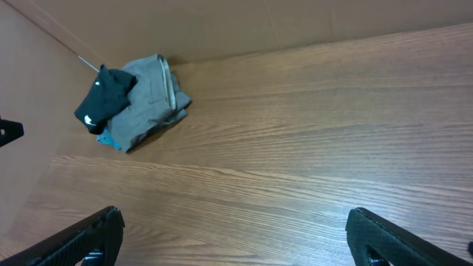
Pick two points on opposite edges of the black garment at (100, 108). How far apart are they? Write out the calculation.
Physical size: about 19.7 cm
Edges: (88, 130), (123, 71)
Size in the image = sqrt((123 - 88)^2 + (130 - 71)^2) = 69 px
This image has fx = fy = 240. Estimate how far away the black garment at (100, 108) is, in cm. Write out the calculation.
Depth = focal length * physical size / size in the image = 240 * 19.7 / 69 = 68.5 cm
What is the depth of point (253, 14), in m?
0.618
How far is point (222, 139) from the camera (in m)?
0.612
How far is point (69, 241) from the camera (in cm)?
6.6
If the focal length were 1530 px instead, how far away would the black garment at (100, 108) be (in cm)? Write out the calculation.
Depth = focal length * physical size / size in the image = 1530 * 19.7 / 69 = 436.8 cm
